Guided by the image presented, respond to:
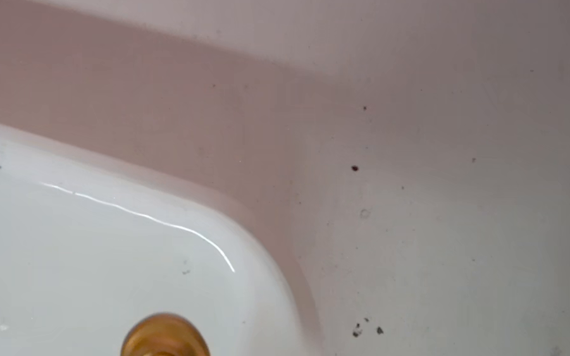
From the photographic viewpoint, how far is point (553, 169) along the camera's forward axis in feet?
0.767

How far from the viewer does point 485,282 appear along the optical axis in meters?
0.225

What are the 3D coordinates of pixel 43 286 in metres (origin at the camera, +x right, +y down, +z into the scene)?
(-0.114, 0.049, 0.181)

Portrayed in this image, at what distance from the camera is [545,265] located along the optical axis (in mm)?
230

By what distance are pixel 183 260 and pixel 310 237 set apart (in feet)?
0.196

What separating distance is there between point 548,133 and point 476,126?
0.098ft

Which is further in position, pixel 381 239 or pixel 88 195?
pixel 381 239

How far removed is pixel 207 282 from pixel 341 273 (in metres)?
0.061

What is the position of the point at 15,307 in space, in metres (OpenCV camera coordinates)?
(-0.127, 0.059, 0.178)

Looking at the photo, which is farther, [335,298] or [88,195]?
[335,298]

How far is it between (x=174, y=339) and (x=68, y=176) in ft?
0.363

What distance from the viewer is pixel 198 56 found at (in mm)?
204

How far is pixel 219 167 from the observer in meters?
0.202

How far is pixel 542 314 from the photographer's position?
0.750 ft

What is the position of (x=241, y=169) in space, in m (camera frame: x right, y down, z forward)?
(-0.022, -0.004, 0.205)

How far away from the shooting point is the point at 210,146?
0.663ft

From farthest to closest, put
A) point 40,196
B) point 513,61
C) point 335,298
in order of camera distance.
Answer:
point 513,61 > point 335,298 > point 40,196

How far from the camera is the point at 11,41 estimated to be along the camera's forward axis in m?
0.184

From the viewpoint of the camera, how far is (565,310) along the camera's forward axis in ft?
0.756

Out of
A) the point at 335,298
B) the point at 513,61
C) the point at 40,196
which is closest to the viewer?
the point at 40,196

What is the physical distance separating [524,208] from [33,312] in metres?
0.228

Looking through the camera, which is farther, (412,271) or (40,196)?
(412,271)

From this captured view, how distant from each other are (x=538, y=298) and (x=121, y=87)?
20.5cm
